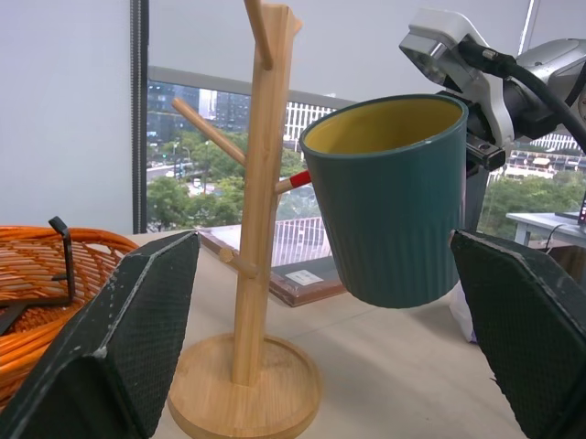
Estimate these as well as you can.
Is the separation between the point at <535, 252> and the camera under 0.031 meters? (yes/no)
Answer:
No.
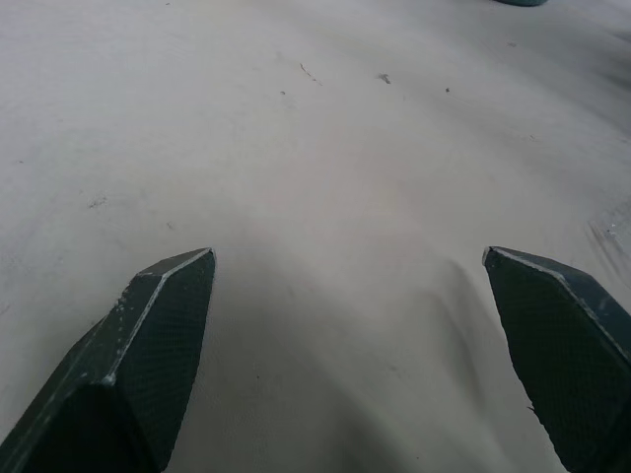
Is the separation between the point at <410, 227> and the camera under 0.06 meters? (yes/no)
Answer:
No.
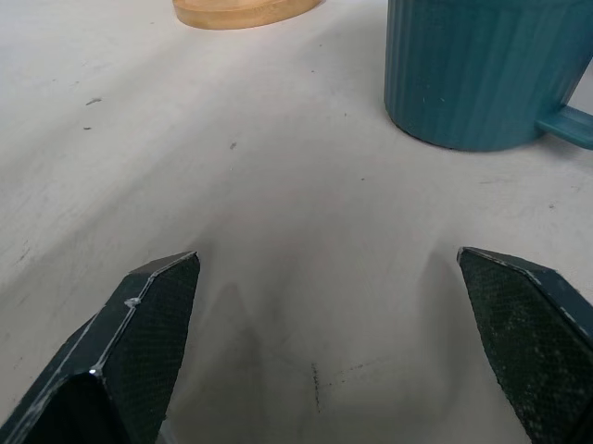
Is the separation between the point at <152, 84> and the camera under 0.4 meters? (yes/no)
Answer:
Yes.
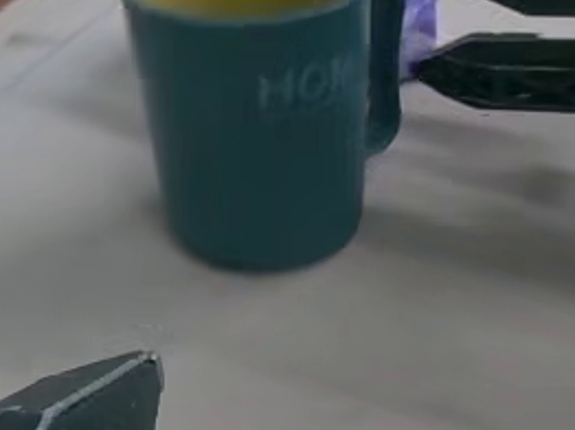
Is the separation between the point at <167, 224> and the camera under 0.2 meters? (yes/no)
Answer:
No.
